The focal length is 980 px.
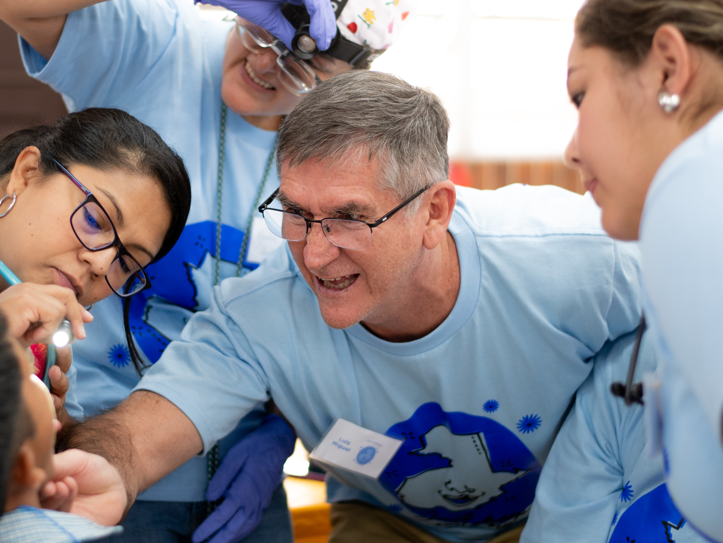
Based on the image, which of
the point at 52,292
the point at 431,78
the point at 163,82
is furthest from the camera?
the point at 431,78

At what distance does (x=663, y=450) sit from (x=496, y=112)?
3431 mm

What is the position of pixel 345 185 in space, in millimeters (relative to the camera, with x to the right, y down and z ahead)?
(-26, -140, 1602)

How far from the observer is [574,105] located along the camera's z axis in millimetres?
1127

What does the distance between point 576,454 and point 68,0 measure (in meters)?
1.17

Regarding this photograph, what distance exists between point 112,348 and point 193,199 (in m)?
0.33

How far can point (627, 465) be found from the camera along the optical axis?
1622mm

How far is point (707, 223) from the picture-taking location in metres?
0.81

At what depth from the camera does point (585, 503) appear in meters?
1.61

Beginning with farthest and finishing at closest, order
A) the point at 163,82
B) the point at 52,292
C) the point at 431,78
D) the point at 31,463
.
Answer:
1. the point at 431,78
2. the point at 163,82
3. the point at 52,292
4. the point at 31,463

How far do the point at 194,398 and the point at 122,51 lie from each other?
27.4 inches

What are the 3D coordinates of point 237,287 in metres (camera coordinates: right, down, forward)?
(-0.23, 0.03, 1.81)

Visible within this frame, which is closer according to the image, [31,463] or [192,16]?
[31,463]

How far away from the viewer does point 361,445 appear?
1.79 metres

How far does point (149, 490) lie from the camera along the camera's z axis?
1.84 metres

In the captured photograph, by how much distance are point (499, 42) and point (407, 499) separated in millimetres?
2876

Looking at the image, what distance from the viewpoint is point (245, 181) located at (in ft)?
6.46

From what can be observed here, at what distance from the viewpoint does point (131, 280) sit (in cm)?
167

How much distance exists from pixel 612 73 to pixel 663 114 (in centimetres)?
8

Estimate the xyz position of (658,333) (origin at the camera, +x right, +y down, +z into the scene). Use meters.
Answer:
(0.28, 0.06, 0.94)

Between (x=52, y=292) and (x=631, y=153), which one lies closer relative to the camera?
(x=631, y=153)

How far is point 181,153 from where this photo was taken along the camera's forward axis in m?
1.92

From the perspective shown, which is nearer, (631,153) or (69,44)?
(631,153)
